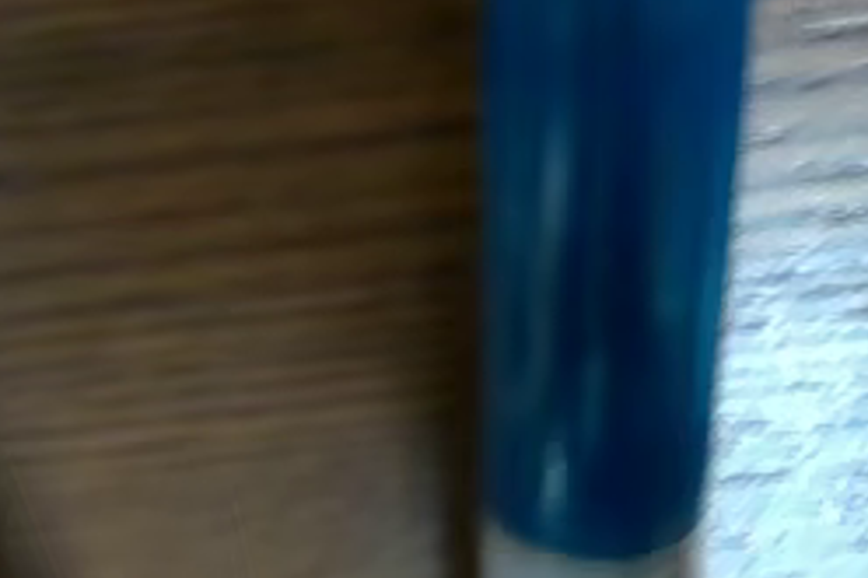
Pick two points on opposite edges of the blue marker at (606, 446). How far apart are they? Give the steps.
True span: about 1.3 cm
Opposite edges: (485, 446), (705, 447)
Apparent span = sqrt((705 - 485)^2 + (447 - 446)^2) = 220 px
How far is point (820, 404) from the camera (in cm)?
8.4
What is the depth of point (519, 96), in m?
0.058
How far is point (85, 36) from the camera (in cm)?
6.6
